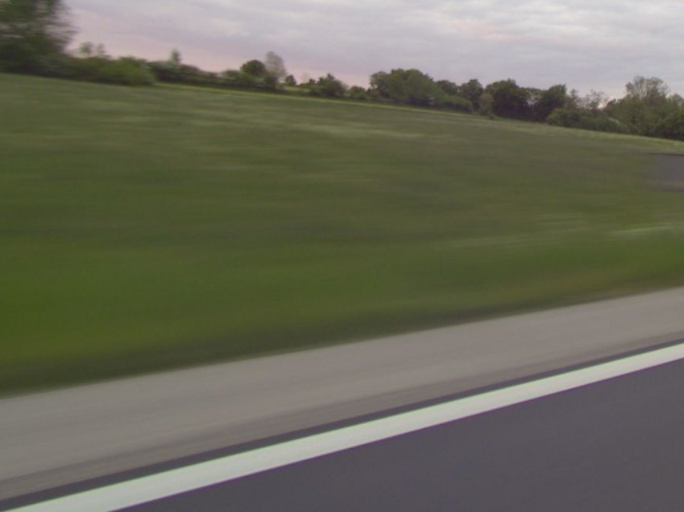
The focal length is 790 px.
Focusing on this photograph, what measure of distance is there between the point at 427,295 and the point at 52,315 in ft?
12.6

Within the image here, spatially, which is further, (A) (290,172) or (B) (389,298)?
(A) (290,172)

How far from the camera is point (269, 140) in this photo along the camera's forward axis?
40377mm

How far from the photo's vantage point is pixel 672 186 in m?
15.4

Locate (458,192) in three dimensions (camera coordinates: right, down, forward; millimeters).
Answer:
(3736, -1923, 25267)

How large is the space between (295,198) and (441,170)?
11185 millimetres

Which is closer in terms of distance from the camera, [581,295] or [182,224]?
[581,295]

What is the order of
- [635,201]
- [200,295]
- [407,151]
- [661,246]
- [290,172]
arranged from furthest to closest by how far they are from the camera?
[407,151] → [290,172] → [635,201] → [661,246] → [200,295]

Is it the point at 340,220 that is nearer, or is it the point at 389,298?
the point at 389,298

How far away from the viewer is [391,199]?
74.7 ft

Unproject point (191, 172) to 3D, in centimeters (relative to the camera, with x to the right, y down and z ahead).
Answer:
(-455, -251, 2549)

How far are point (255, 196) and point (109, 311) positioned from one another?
14.8m

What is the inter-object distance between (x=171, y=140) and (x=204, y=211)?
1929 centimetres

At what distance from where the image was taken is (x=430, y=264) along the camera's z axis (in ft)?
34.8

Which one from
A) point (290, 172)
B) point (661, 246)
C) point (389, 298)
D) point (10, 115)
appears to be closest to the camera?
point (389, 298)

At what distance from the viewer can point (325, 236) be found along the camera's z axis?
52.4 ft

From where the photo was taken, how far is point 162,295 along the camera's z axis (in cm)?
811

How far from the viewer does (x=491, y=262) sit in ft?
34.8

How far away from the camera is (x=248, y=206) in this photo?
19.4 metres

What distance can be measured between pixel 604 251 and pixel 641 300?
280 centimetres

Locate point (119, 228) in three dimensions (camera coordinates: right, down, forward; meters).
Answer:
(-3.99, -0.52, 15.43)

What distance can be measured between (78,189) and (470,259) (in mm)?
13174

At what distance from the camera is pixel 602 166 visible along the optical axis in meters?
42.5
